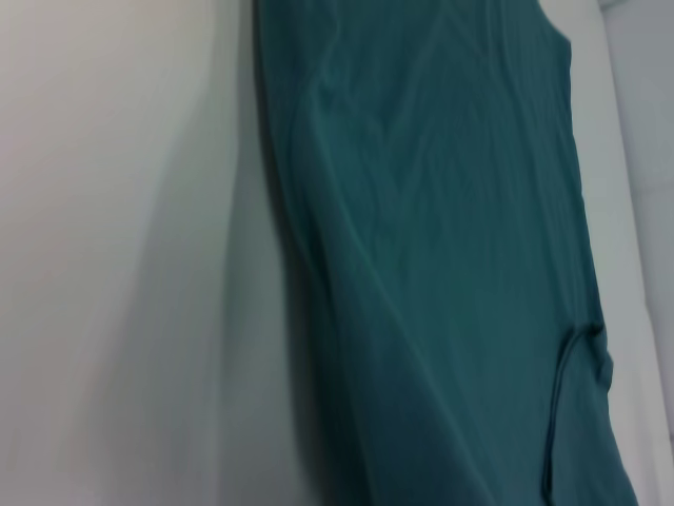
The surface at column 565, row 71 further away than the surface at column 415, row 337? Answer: yes
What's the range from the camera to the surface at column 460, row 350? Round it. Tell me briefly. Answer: The surface at column 460, row 350 appears at a camera distance of 36 cm.
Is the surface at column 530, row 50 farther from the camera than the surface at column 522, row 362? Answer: yes
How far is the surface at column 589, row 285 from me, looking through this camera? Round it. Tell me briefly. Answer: The z-distance from the camera to the surface at column 589, row 285 is 60 cm.
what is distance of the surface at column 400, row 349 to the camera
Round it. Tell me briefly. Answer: Looking through the camera, the surface at column 400, row 349 is about 28 cm away.
